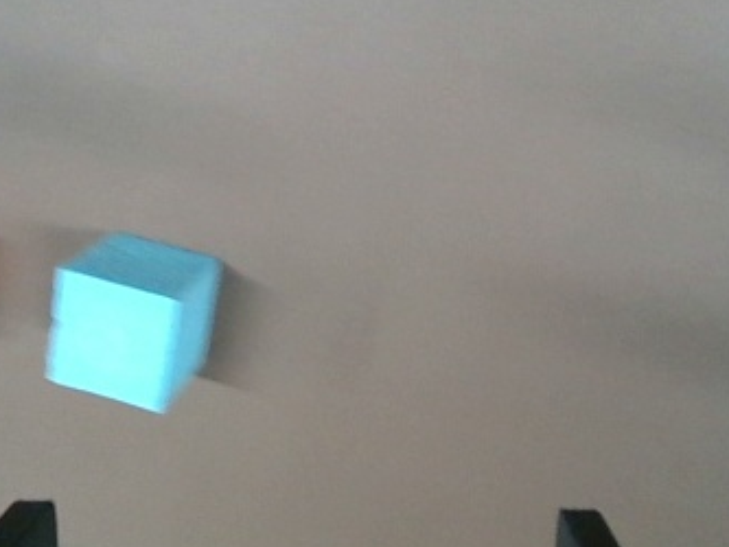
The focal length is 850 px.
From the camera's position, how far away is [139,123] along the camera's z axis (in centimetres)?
42.3

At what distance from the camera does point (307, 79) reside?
401mm

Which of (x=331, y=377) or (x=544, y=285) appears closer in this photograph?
(x=544, y=285)

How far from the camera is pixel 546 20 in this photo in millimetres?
375

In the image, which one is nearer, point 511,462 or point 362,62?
point 362,62

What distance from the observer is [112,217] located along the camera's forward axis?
44.4cm

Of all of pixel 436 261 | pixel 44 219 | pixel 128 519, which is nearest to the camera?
pixel 436 261

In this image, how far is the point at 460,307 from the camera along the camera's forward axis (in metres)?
0.430

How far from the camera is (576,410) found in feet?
1.442

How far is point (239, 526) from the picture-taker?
50.0 cm

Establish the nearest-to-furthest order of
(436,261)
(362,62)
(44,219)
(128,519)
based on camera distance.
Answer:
(362,62) < (436,261) < (44,219) < (128,519)

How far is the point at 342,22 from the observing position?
38.9 cm

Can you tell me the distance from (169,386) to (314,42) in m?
0.180

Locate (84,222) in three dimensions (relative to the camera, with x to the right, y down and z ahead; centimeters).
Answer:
(-14.8, -2.7, 44.7)

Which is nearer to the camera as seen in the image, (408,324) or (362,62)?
(362,62)

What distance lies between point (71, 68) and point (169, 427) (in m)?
0.204

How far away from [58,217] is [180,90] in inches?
3.97

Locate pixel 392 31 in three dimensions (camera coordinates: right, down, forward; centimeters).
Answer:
(1.3, -11.2, 38.7)

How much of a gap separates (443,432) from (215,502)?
143 mm

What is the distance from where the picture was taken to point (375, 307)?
17.22 inches

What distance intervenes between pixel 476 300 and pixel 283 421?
12.8 centimetres

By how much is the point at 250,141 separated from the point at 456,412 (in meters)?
0.177

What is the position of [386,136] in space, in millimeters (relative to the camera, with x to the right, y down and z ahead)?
(10, -66, 405)
